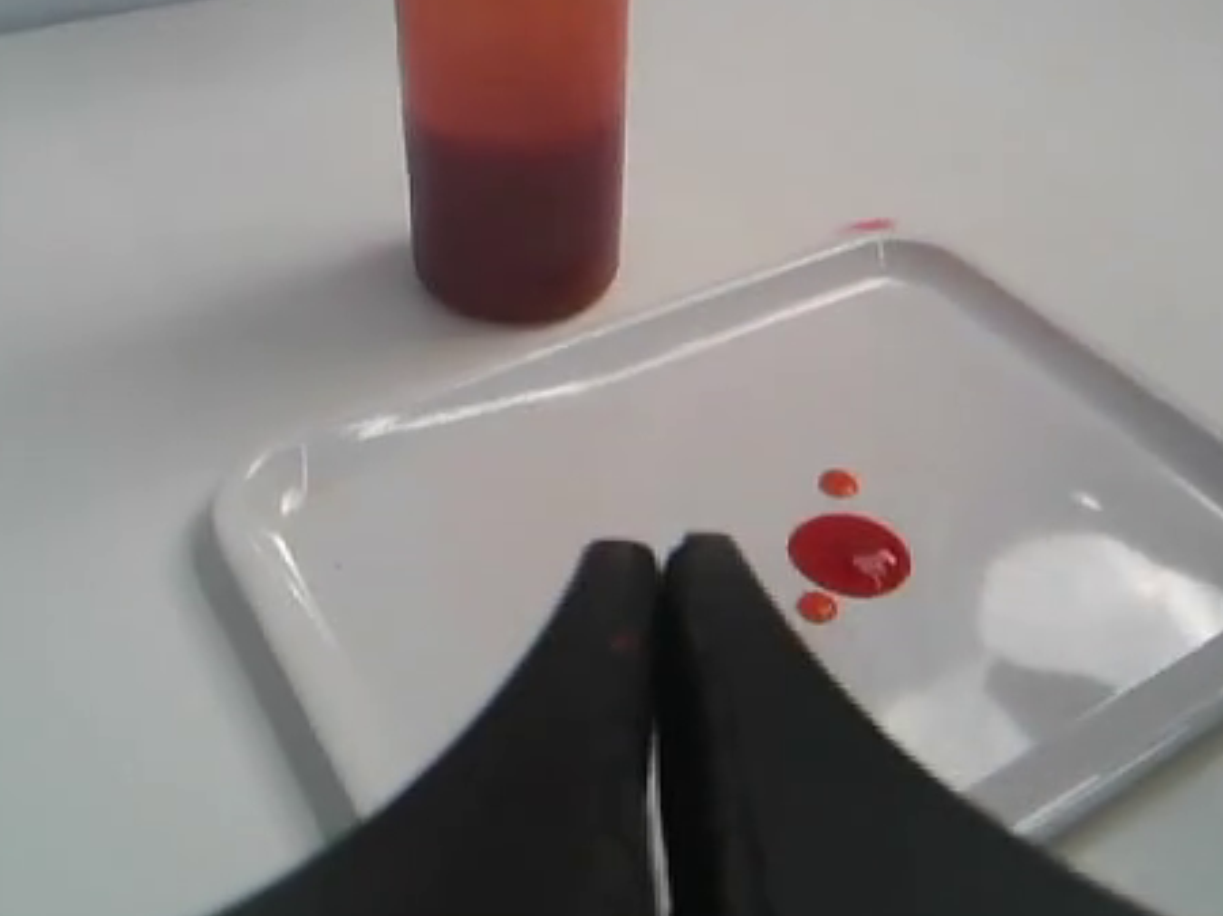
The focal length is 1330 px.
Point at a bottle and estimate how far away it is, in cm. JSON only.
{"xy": [512, 42], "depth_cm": 36.6}
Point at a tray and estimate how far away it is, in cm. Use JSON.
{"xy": [262, 555], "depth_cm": 33.6}
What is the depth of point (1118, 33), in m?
0.621
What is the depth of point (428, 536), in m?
0.352
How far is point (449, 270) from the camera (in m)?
0.421
